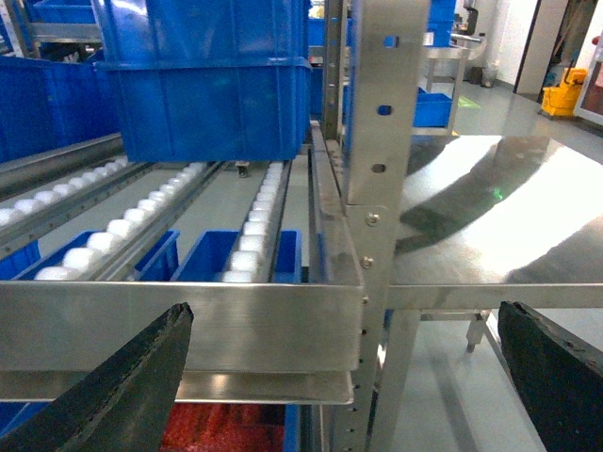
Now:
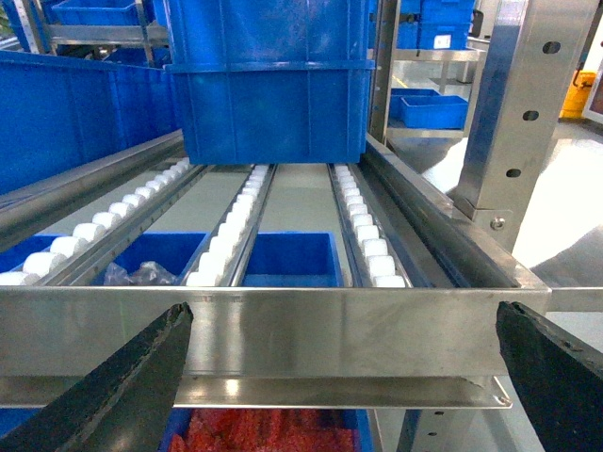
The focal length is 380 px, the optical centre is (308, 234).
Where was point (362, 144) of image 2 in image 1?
[297, 141]
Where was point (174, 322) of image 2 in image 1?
on the gripper
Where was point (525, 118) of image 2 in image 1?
[379, 112]
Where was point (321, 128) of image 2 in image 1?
[254, 125]
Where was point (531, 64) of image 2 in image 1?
[375, 58]
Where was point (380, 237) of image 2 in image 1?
[266, 233]
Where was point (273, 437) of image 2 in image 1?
[207, 433]
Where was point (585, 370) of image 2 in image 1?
on the gripper
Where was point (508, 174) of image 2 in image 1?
[373, 169]
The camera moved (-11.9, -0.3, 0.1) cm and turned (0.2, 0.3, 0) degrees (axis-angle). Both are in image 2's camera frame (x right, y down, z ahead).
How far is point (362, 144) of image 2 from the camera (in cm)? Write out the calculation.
Match in image 1: (297, 141)
Lens distortion: small
With the camera's turn undone = (297, 141) rotated by (-0.2, -0.3, 0) degrees = (295, 142)
Disparity in x = 295 - 362 = -67 px
Pixels from centre = 295 - 308 = -13 px
Depth = (focal length × move right - pixels from centre × move ahead) / disparity = (380 × (-11.9) - (-13) × 0.1) / (-67) = (-4522 - (-1.3)) / (-67) = -4520.7 / (-67) = 67.5 cm
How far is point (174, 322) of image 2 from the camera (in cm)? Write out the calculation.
Match in image 1: it moves with the camera, so can't triangulate
Estimated depth ≈ 8.9 cm
